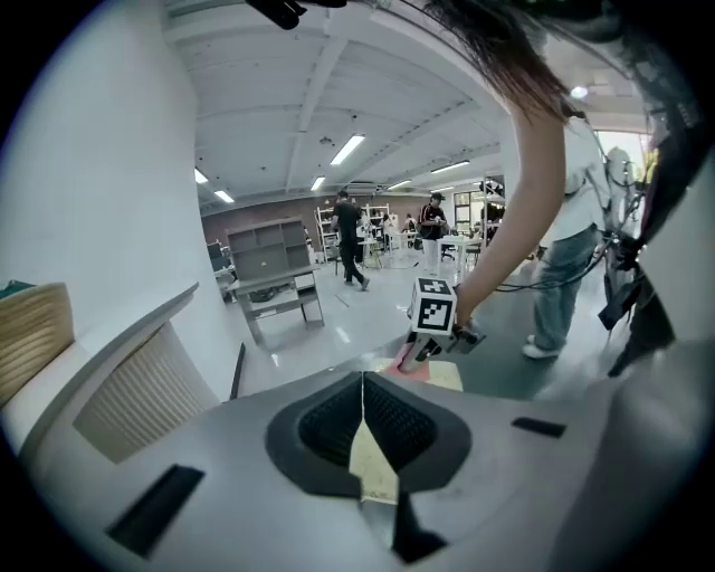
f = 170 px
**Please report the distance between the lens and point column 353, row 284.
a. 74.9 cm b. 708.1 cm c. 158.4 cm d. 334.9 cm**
d

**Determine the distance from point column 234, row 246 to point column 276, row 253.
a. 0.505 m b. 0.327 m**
a

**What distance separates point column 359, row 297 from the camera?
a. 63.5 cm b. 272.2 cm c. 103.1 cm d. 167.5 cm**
b

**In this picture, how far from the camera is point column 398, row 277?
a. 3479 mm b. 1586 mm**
a

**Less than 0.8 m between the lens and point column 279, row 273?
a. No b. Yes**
a

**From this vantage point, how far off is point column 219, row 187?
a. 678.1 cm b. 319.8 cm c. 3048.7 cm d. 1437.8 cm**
b

